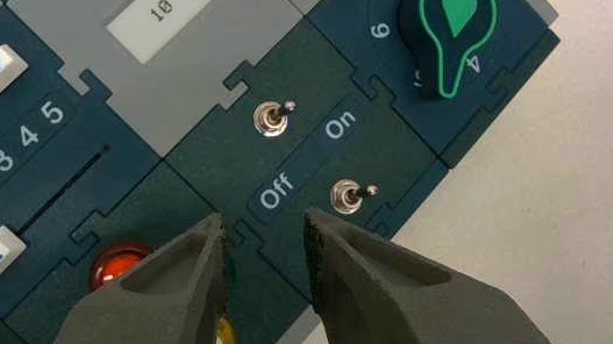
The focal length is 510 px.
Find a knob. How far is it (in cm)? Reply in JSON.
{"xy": [448, 8], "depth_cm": 24.1}
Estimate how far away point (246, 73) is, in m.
0.243
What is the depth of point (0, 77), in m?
0.212
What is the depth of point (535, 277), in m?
0.366
